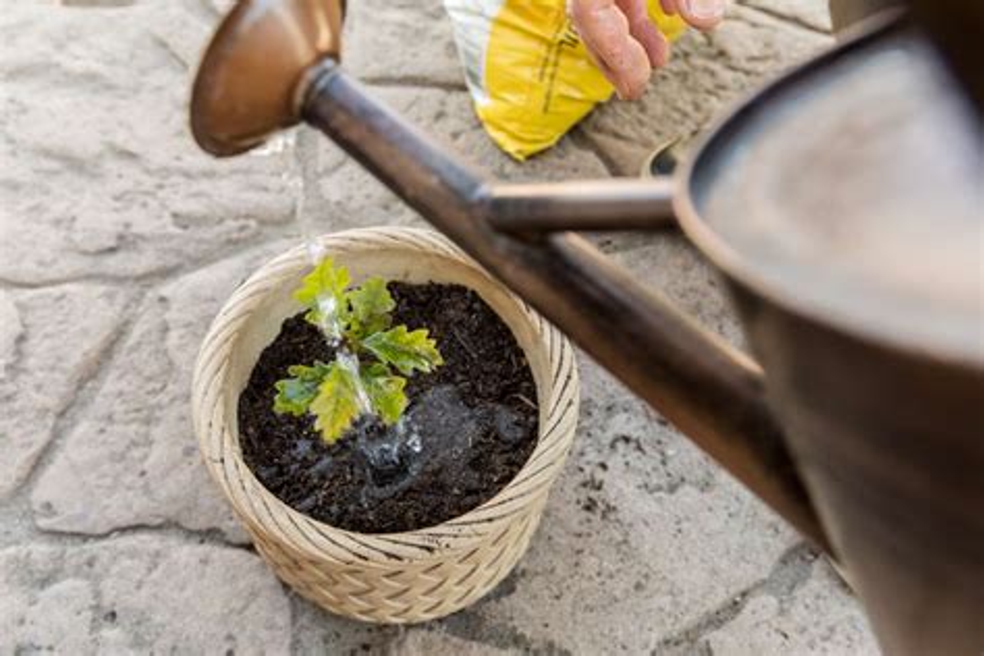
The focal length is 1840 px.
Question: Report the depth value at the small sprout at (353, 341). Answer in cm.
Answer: ~110.5 cm

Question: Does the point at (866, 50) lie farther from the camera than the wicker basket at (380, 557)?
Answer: nope

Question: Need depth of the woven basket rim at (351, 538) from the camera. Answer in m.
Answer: ~1.061 m

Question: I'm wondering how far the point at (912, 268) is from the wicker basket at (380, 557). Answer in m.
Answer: ~0.484 m

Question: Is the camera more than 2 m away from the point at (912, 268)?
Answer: nope

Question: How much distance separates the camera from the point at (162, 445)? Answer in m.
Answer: ~1.282 m

